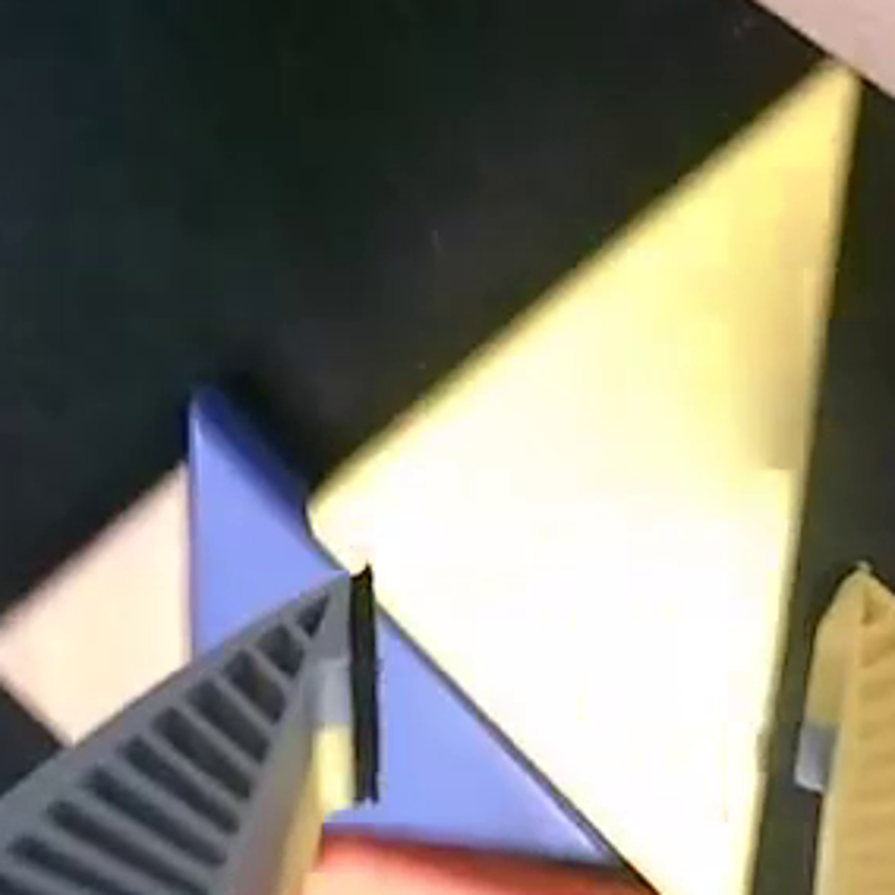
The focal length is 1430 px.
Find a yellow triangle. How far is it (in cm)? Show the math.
Position in the image: (578, 515)
Edges: (361, 455), (795, 513)
Size in pixels = sqrt((795 - 361)**2 + (513 - 455)**2) = 438 px
Real size ~ 4.5 cm
Depth = focal length * real size / size in pixels = 1430 * 4.5 / 438 = 14.7 cm
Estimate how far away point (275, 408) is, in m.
0.152
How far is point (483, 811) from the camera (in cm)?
16.5
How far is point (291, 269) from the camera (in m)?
0.146
